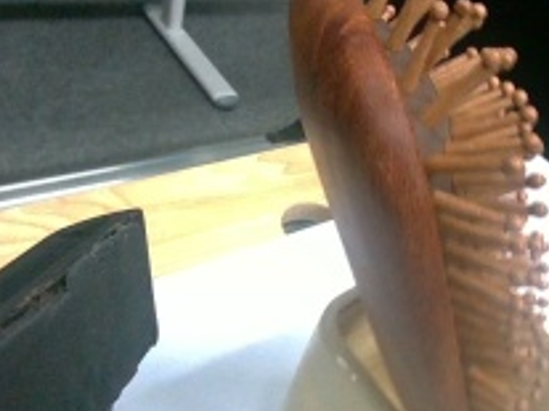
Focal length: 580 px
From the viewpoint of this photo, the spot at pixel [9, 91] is 1.5 m away.
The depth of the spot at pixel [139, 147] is 1.4 m.
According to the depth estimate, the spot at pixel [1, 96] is 1.4 m from the camera.
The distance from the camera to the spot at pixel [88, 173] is 1.3 m.
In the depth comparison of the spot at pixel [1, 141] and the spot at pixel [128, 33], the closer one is the spot at pixel [1, 141].
